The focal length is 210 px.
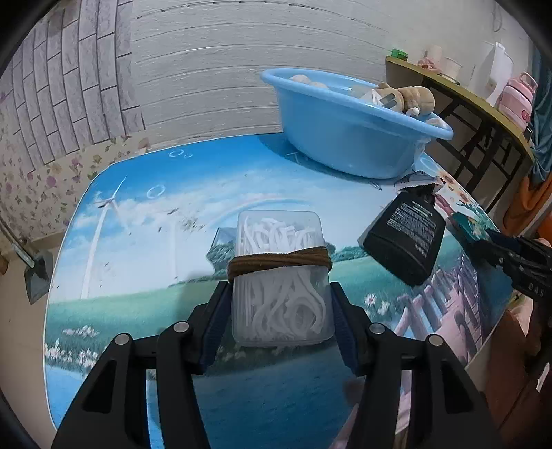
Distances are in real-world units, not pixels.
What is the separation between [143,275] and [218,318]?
0.086 meters

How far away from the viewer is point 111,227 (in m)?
0.157

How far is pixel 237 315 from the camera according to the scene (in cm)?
10.0

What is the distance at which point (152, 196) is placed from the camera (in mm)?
186

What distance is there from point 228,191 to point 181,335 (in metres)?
0.150

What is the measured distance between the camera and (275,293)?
0.104 meters

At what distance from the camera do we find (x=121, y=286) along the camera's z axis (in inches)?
4.81

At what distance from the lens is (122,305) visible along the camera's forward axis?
113 mm

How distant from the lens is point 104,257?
0.136 meters

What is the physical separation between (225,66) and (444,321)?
2.401 ft

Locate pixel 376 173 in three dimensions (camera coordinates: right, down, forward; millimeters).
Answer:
(109, -63, 210)

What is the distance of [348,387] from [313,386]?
2.1 cm

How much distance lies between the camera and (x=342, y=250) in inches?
6.22

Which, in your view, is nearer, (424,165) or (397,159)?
(397,159)

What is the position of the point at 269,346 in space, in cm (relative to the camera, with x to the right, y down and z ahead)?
(-0.4, 6.1, 10.1)

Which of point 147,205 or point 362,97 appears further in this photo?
point 147,205

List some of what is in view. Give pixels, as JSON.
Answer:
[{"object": "clear floss-pick box", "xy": [281, 276]}]

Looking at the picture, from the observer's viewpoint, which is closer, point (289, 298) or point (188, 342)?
point (188, 342)
